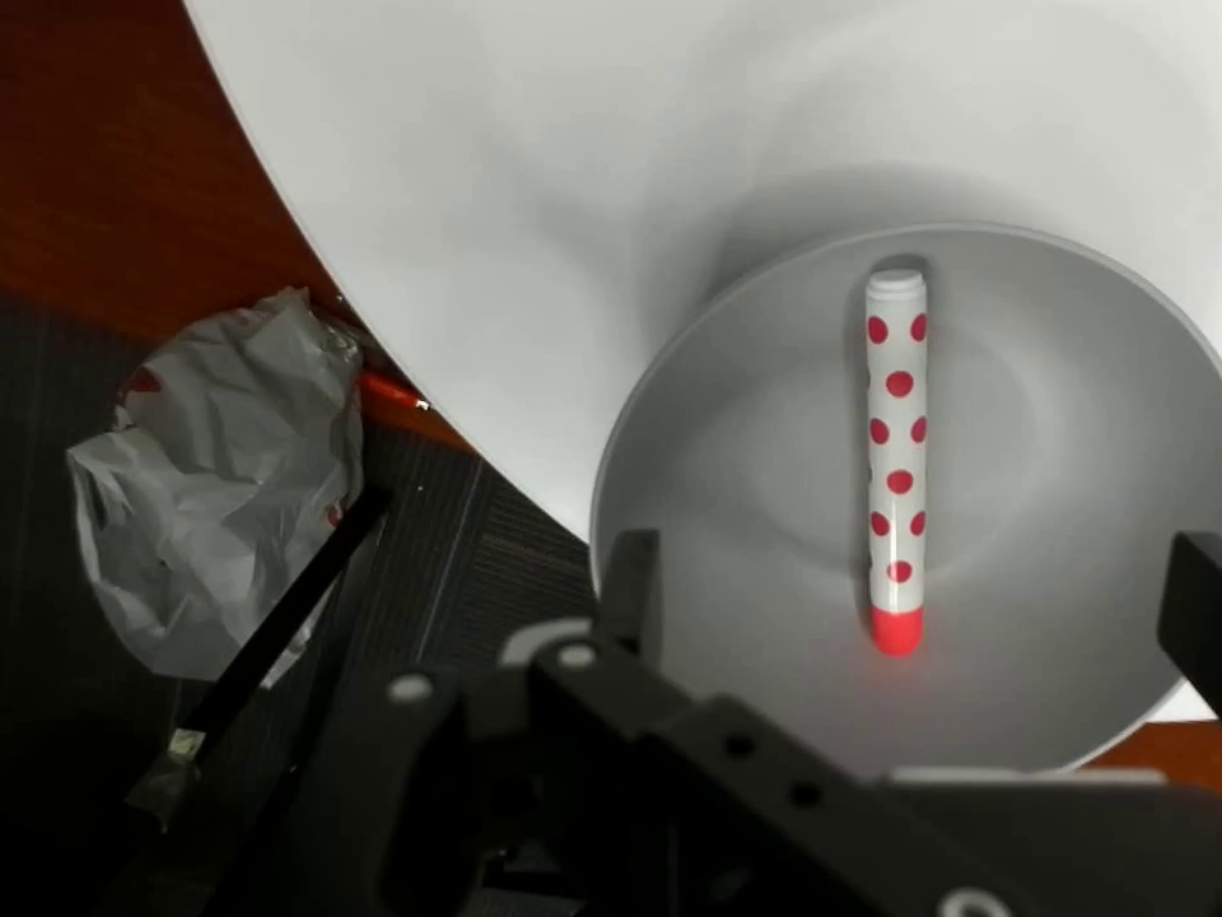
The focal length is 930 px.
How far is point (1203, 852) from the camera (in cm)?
8.6
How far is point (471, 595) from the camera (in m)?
1.20
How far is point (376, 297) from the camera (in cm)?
27.2
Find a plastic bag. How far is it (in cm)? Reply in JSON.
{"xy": [220, 475], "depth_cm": 84.5}
